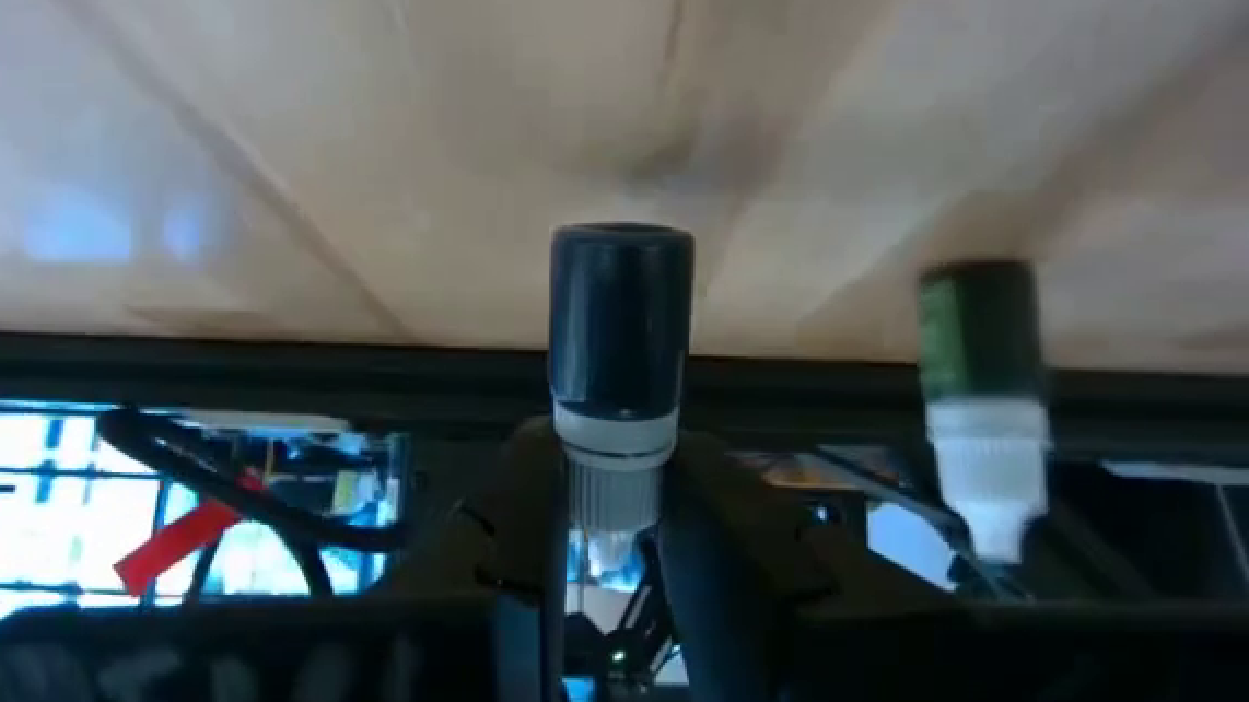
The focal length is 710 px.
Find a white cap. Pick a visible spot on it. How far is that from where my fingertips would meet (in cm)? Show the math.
Where the fingertips would meet: pixel (620, 454), depth ≈ 11.0 cm
White cap: pixel (989, 431), depth ≈ 11.6 cm
Forward = object depth - fingertip depth = 11.6 - 11.0 = 0.6 cm
Right of the fingertips ≈ 6.2 cm
Down from the fingertips ≈ -0.2 cm
Straight-line distance = sqrt(forward^2 + right^2 + down^2) = sqrt(0.6^2 + 6.2^2 + (-0.2)^2) = 6.2 cm
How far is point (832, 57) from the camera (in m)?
0.068
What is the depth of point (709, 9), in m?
0.063
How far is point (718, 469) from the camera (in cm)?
8.8
